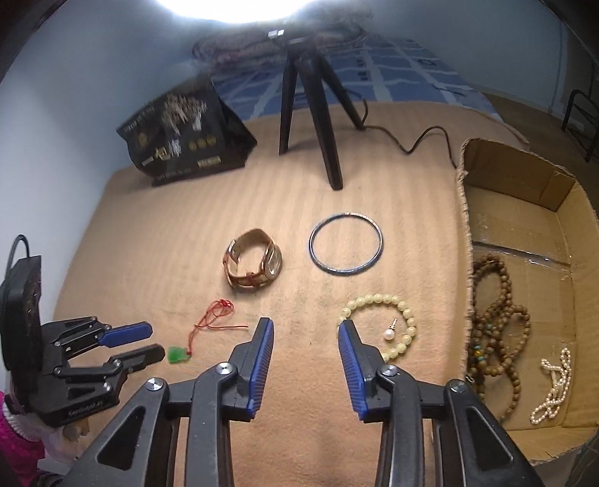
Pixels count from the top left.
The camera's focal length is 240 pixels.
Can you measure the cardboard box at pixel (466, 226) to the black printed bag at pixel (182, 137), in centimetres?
Roughly 39.4 centimetres in a straight line.

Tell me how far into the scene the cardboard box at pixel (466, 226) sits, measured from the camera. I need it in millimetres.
Around 129 millimetres.

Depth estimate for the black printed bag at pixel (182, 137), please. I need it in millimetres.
Roughly 325 millimetres.

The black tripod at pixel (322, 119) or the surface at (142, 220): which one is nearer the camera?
It's the black tripod at pixel (322, 119).

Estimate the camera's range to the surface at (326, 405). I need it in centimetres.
Looks like 14.8 centimetres.

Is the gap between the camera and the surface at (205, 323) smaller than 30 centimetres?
yes

